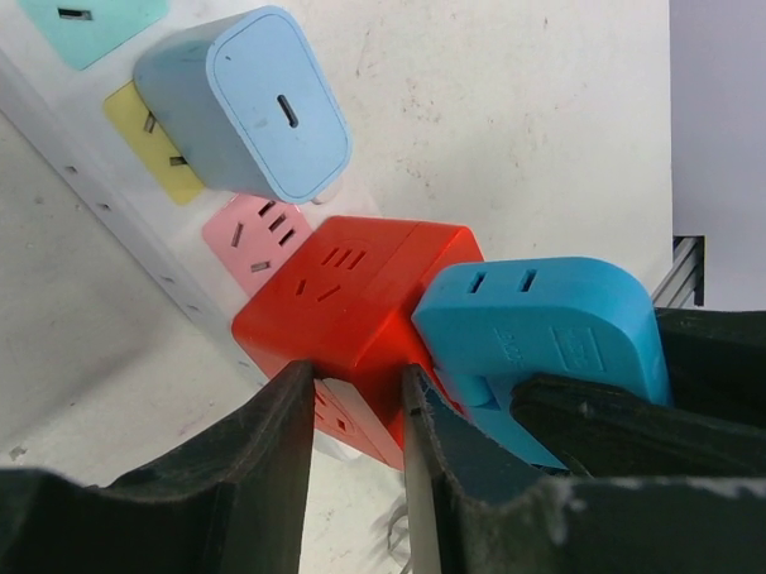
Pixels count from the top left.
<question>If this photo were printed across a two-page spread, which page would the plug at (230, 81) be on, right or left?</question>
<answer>Left.</answer>
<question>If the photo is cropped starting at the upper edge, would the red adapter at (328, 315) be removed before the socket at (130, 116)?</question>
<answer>No.</answer>
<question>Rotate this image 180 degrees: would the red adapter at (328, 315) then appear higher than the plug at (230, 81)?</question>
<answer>Yes.</answer>
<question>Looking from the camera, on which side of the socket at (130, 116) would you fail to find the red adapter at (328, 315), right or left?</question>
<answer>Left.</answer>
